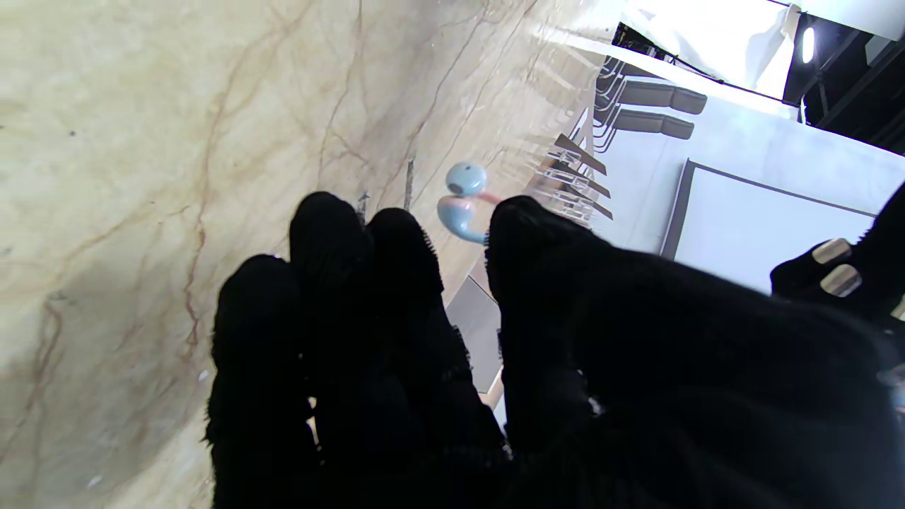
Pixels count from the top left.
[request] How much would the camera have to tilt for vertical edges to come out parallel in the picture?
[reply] approx. 15°
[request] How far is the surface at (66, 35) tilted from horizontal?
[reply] approx. 0°
